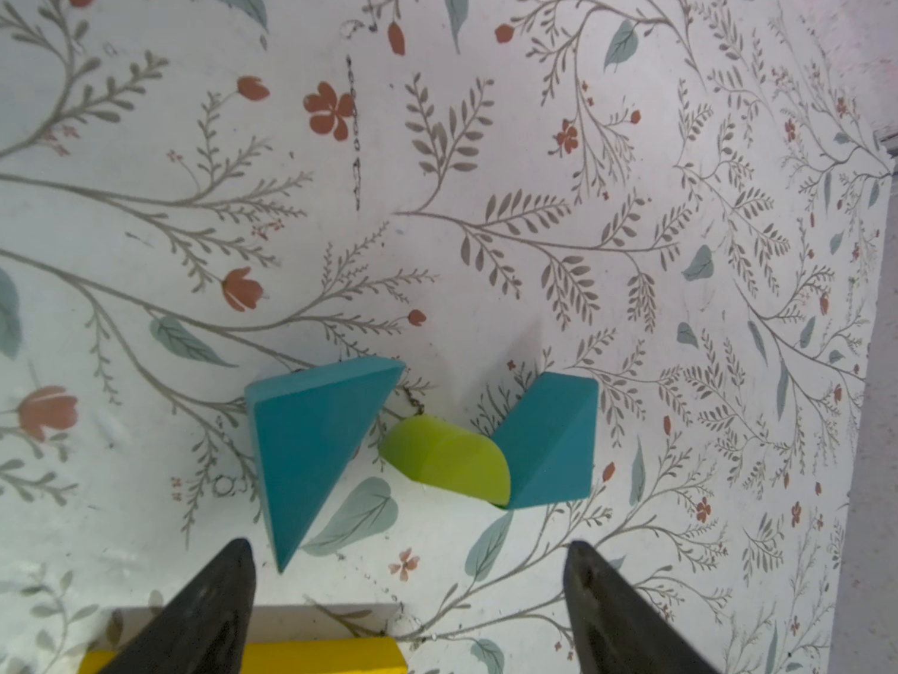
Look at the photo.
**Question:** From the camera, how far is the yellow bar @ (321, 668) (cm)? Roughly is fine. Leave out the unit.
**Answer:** 12

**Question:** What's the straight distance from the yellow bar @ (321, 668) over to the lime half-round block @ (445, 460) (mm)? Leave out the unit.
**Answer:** 69

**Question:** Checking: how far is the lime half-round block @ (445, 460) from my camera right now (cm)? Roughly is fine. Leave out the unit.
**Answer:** 12

